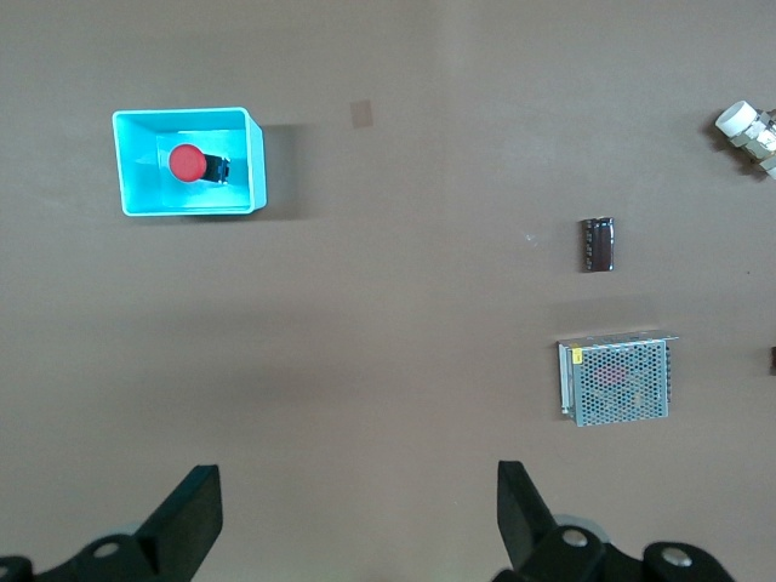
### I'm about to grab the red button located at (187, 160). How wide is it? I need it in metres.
Approximately 0.038 metres.

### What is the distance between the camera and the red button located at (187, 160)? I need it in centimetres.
I'd estimate 48.4 centimetres.

